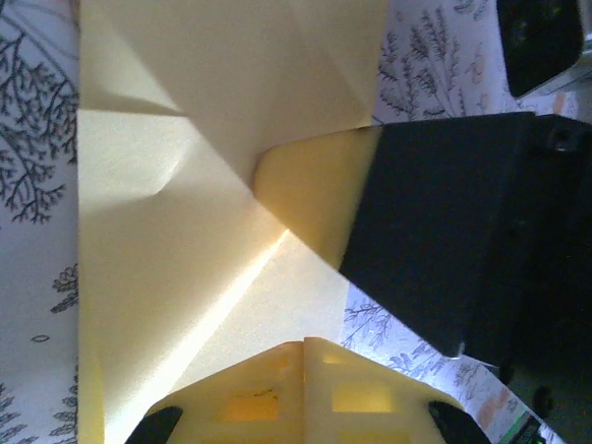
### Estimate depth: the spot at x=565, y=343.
around 81 millimetres

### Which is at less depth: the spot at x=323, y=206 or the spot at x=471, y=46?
the spot at x=323, y=206

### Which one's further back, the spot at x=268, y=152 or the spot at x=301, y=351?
the spot at x=268, y=152

